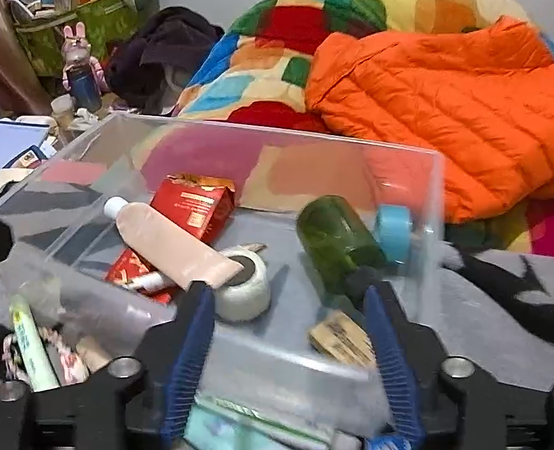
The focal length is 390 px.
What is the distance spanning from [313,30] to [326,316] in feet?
2.234

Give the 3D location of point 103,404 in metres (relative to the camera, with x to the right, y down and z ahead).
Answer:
(-0.033, 0.035, 0.065)

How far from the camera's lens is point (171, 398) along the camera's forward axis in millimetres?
73

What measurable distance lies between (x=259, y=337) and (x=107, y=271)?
0.412ft

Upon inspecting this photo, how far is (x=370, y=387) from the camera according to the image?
136 millimetres

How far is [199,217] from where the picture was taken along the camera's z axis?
275 mm

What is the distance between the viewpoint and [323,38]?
28.99 inches

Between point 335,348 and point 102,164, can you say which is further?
point 102,164

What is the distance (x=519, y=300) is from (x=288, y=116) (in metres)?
0.425

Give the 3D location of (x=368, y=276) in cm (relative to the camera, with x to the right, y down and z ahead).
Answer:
(5.0, 2.9, 21.2)

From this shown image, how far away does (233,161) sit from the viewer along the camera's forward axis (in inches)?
11.36

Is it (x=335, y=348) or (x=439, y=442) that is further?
(x=335, y=348)

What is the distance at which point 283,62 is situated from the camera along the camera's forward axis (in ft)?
2.323

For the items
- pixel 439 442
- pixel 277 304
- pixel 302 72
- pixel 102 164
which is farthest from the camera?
pixel 302 72

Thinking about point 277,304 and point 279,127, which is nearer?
point 277,304

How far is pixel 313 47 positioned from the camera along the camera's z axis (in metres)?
0.732

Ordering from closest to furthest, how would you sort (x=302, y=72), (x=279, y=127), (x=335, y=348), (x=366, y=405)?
(x=366, y=405), (x=335, y=348), (x=279, y=127), (x=302, y=72)

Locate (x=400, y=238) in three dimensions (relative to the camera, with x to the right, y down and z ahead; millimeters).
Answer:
(75, 9, 234)

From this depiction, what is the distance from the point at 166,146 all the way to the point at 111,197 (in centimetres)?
6.5

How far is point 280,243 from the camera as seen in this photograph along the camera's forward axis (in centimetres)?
28.5

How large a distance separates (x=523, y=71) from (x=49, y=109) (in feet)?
6.593

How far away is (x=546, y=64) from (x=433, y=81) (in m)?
0.244

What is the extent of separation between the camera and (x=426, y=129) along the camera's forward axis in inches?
18.03
